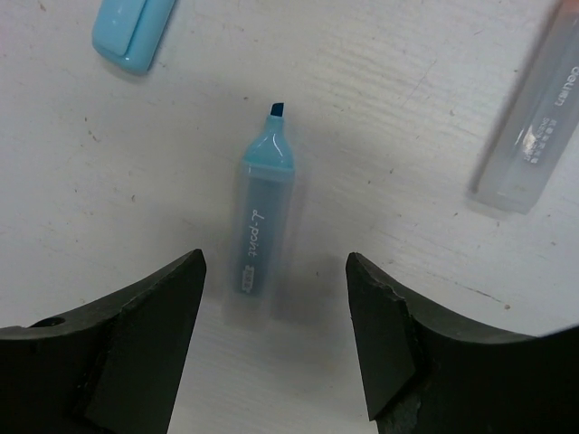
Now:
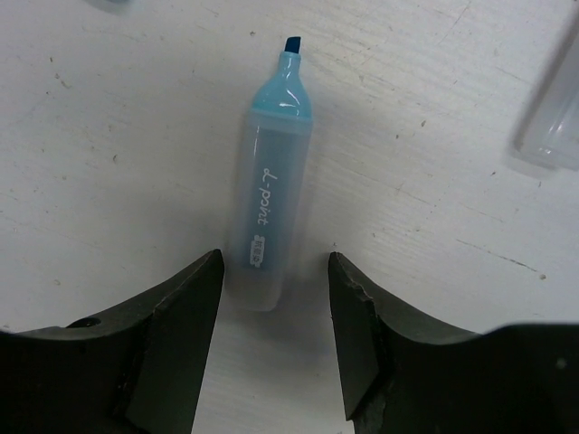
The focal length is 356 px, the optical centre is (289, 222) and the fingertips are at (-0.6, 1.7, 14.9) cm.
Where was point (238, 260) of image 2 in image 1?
[231, 286]
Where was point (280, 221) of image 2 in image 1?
[267, 253]
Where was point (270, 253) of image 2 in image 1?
[259, 281]
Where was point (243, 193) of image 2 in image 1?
[236, 229]
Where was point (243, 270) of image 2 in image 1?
[236, 294]
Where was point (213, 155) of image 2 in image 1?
[213, 196]
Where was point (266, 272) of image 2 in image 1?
[255, 296]
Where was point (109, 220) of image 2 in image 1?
[127, 248]
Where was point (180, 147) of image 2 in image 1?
[186, 190]
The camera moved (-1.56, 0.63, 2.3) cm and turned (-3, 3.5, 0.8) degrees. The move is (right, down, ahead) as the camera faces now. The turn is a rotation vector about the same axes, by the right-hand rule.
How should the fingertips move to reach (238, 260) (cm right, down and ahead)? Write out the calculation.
In image 1: (231, 286)
Lens distortion: small
Without the rotation = (231, 286) rotated by (3, -3.5, -0.8) degrees = (210, 269)
Disparity in x = 210 - 238 = -28 px
Pixels from centre = 210 - 289 = -79 px
Depth = (focal length * move right - pixels from centre * move ahead) / disparity = (356 * (-1.56) - (-79) * 2.3) / (-28) = (-555.36 - (-181.7)) / (-28) = -373.66 / (-28) = 13.3 cm
Right of the camera = (x - centre x) * depth / focal length = (238 - 289) * 13.3 / 356 = -1.9 cm
Down from the camera = (y - centre y) * depth / focal length = (260 - 222) * 13.3 / 356 = 1.4 cm
From the fingertips = (right, down, depth) - fingertips = (-1.9, 1.4, 13.3) - (-0.6, 1.7, 14.9) = (-1.3, -0.3, -1.6) cm
Between the fingers? maybe
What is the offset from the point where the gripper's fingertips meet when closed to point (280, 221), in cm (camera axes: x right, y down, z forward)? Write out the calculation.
In image 1: (267, 253)
Lens distortion: small
Without the rotation = (267, 253) rotated by (3, -3.5, -0.8) degrees = (245, 235)
Disparity in x = 245 - 280 = -35 px
Pixels from centre = 245 - 289 = -44 px
Depth = (focal length * move right - pixels from centre * move ahead) / disparity = (356 * (-1.56) - (-44) * 2.3) / (-35) = (-555.36 - (-101.2)) / (-35) = -454.16 / (-35) = 13.0 cm
Right of the camera = (x - centre x) * depth / focal length = (280 - 289) * 13.0 / 356 = -0.3 cm
Down from the camera = (y - centre y) * depth / focal length = (221 - 222) * 13.0 / 356 = 0.0 cm
From the fingertips = (right, down, depth) - fingertips = (-0.3, 0.0, 13.0) - (-0.6, 1.7, 14.9) = (0.3, -1.7, -1.9) cm
Between the fingers? no
